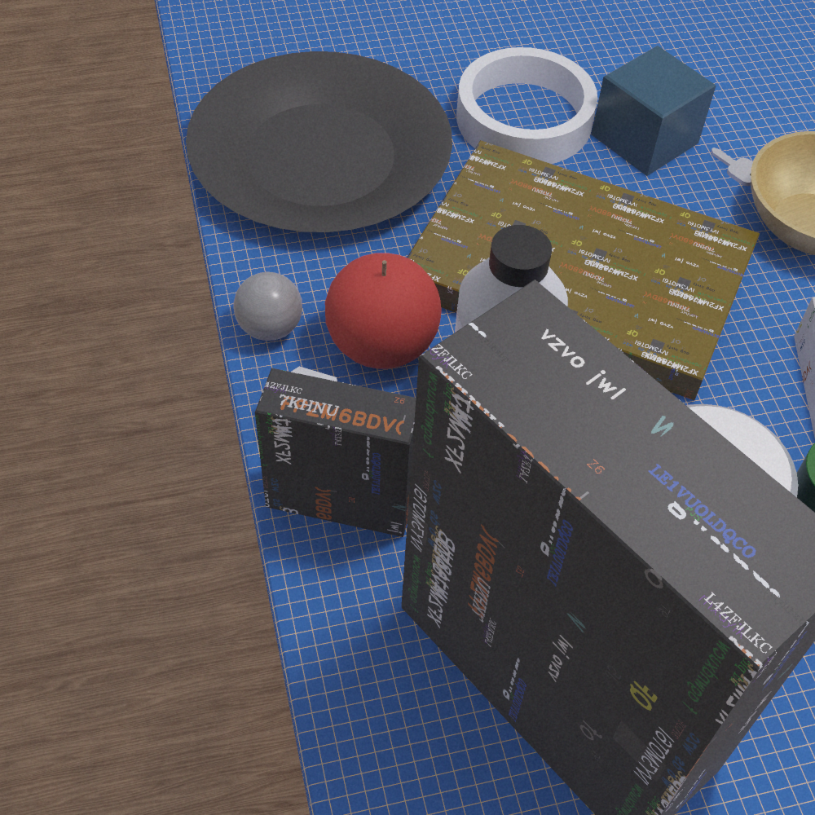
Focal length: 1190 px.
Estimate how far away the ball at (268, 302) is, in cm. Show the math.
Physical size ≈ 3.9 cm
Opposite edges: (268, 272), (268, 340)
Apparent size = 340 − 272 = 68 px
Distance from the camera = focal length × physical size / apparent size = 1190 × 3.9 / 68 = 68.2 cm
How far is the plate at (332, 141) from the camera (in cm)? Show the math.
Physical size ≈ 17.3 cm
Opposite edges: (186, 141), (451, 141)
Apparent size = 451 − 186 = 265 px
Distance from the camera = focal length × physical size / apparent size = 1190 × 17.3 / 265 = 77.7 cm
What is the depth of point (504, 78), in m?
0.843
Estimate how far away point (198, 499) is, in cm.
172.1
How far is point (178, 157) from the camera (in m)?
2.132
